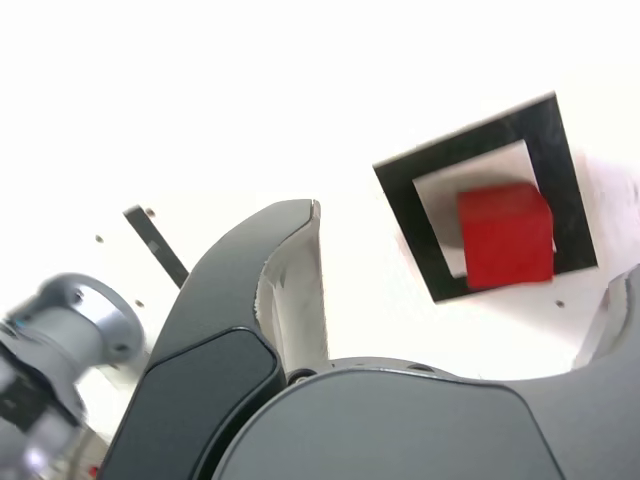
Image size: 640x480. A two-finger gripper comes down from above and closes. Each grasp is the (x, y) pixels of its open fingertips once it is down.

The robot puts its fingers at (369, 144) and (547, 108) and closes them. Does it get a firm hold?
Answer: No

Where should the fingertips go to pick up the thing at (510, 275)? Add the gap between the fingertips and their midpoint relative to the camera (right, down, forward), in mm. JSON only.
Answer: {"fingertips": [[440, 233], [564, 220]], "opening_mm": 63, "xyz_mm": [100, -7, 212]}

